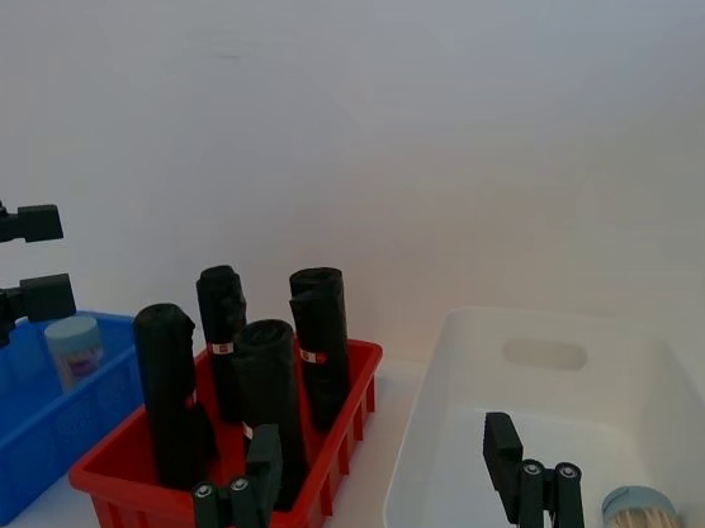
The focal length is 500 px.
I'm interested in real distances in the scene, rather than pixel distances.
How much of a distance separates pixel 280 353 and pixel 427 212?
10.60 inches

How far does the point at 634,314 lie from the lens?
0.507m

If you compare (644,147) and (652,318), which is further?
(652,318)

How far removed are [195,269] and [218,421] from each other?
0.240 meters

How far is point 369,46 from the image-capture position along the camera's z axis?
1.630 feet

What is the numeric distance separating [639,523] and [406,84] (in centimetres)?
41.9

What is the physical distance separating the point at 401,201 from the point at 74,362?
38.5 centimetres

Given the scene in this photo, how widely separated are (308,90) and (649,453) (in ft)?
1.549

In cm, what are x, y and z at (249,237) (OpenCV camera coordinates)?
(-12.7, -3.3, 62.5)

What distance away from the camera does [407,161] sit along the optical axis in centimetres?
52.6

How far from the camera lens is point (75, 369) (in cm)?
52.9

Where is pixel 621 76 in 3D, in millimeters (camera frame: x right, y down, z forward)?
(237, -165, 432)

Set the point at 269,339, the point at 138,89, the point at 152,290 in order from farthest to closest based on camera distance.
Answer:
the point at 152,290, the point at 138,89, the point at 269,339

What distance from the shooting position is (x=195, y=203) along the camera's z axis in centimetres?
63.1

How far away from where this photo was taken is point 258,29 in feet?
1.729

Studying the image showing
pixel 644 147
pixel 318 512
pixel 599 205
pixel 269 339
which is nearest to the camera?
pixel 269 339

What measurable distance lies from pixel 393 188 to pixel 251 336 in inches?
10.37

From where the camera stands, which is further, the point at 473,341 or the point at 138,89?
the point at 138,89

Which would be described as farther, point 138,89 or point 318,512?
point 138,89

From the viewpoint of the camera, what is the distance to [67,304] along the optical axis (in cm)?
22.8

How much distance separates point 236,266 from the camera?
0.648 meters

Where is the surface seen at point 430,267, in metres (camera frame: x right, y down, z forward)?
(0.089, 0.004, 0.564)

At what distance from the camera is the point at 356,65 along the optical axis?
50.8 centimetres
